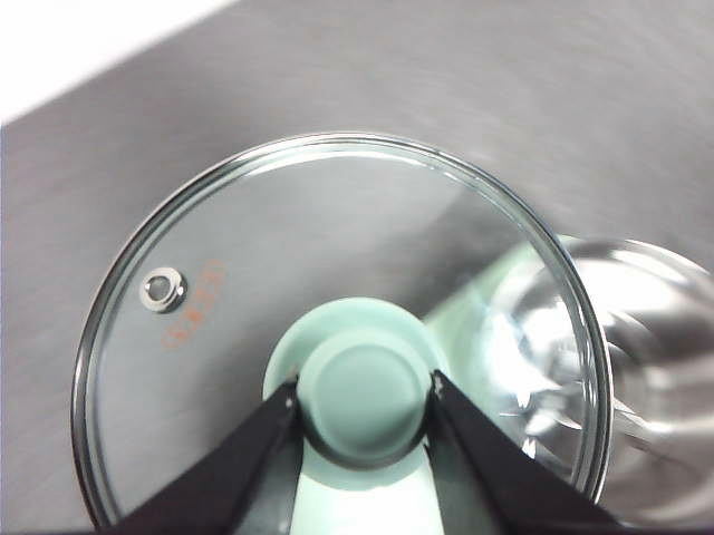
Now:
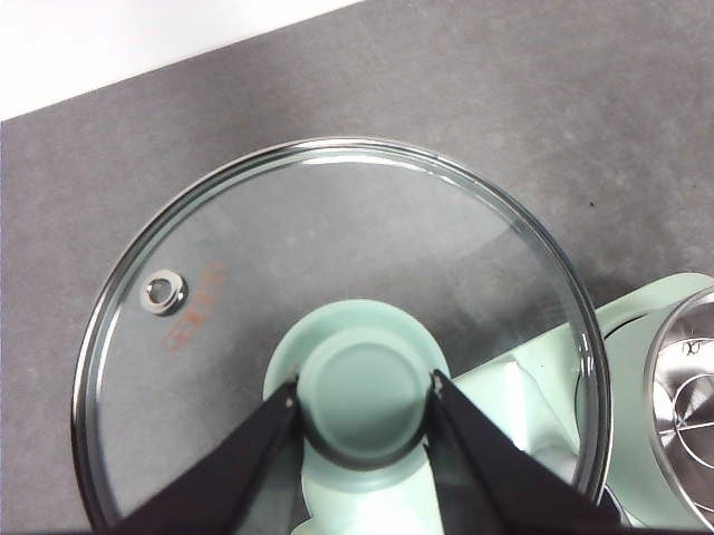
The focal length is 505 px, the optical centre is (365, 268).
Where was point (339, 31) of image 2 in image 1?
[182, 54]
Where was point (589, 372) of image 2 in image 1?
moved
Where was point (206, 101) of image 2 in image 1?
[52, 151]
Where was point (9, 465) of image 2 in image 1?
out of view
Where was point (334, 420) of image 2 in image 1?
moved
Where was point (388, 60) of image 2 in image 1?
[237, 75]
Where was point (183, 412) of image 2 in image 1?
moved
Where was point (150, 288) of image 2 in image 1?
moved
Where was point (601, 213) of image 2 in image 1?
hidden
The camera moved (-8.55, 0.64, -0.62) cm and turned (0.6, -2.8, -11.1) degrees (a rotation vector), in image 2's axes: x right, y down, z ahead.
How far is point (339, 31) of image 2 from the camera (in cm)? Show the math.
In image 1: (182, 54)
Lens distortion: small
Without the rotation = (182, 54) rotated by (-0.6, 2.8, 11.1) degrees = (253, 35)
Shift in x = 253 − 339 = -86 px
Pixels from centre = 253 − 365 = -112 px
Depth = (focal length × move right − pixels from centre × move ahead) ÷ shift = (505 × (-8.55) − (-112) × (-0.62)) ÷ (-86) = (-4317.75 − 69.44) ÷ (-86) = -4387.19 ÷ (-86) = 51.0 cm
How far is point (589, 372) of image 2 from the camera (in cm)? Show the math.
In image 1: it moved, so can't triangulate
Estimated depth ≈ 15.5 cm
